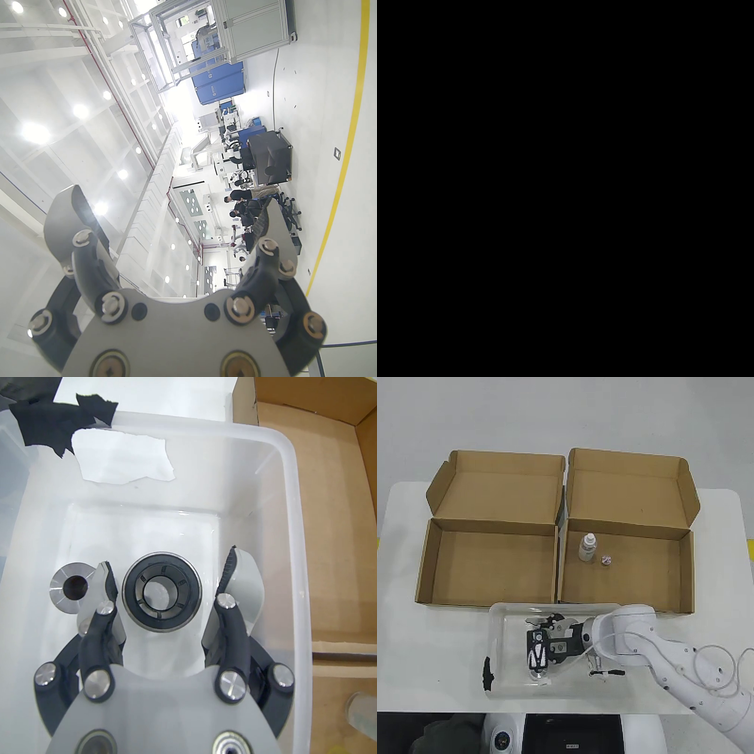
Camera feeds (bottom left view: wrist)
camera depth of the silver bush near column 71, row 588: 13 cm
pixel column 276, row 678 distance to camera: 7 cm
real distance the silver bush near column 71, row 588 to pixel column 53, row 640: 7 cm
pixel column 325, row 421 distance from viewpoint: 26 cm
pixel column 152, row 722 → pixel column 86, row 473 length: 18 cm
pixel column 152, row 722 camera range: 5 cm
